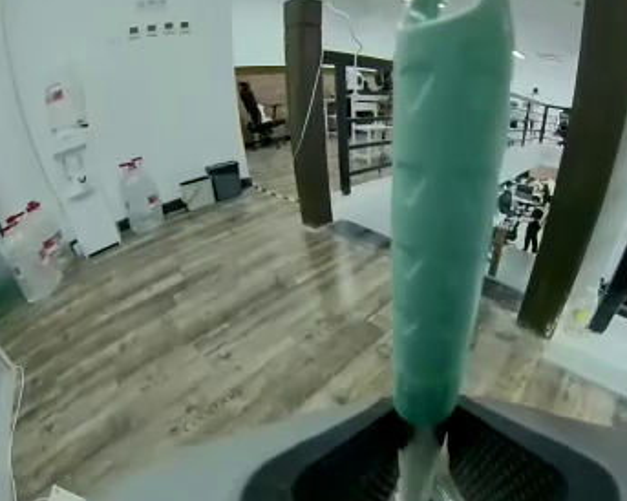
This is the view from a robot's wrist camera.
Of the point at (185, 92) and the green grip at (452, 169), which lies nearer to the camera? -> green grip at (452, 169)
Say which is nearer to the lens: the point at (425, 351) or the point at (191, 278). -> point at (425, 351)
What's the distance to the point at (317, 353) from the camera position, in centimetres? -> 93.3
